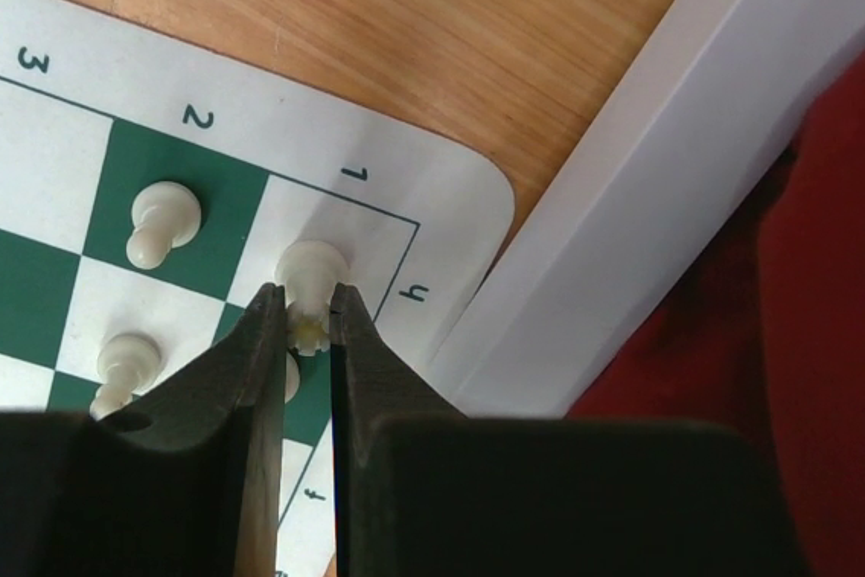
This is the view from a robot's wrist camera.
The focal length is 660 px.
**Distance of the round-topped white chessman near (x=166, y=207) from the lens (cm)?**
14.8 centimeters from the camera.

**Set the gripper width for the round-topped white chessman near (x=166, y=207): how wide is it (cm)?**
About 1.9 centimeters, judging by the image.

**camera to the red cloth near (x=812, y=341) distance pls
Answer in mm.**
I'd say 103 millimeters.

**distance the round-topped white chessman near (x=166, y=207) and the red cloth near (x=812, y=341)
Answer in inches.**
It comes to 4.9 inches.

